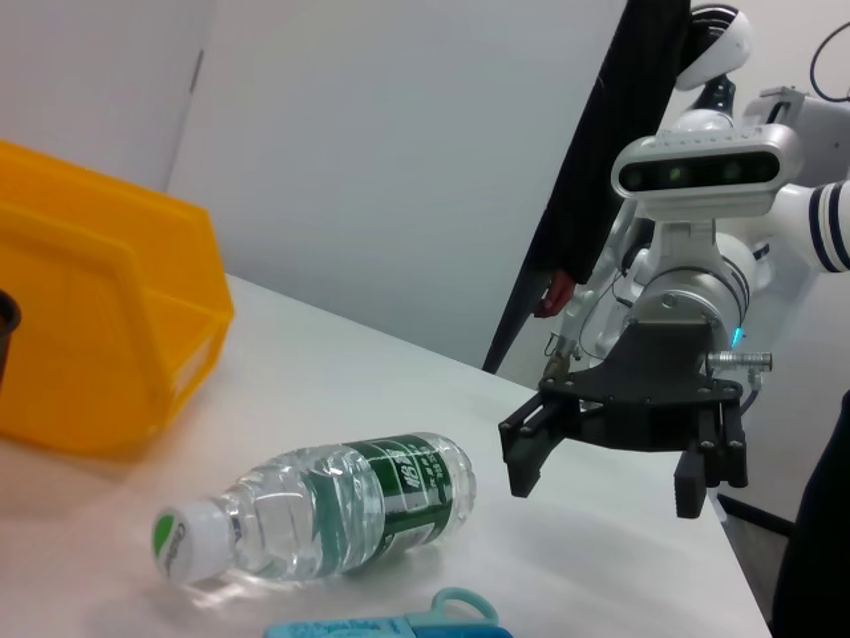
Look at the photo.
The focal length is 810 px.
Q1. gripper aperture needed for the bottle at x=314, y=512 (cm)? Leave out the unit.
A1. 5.7

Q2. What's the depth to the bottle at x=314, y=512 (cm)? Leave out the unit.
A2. 35.7

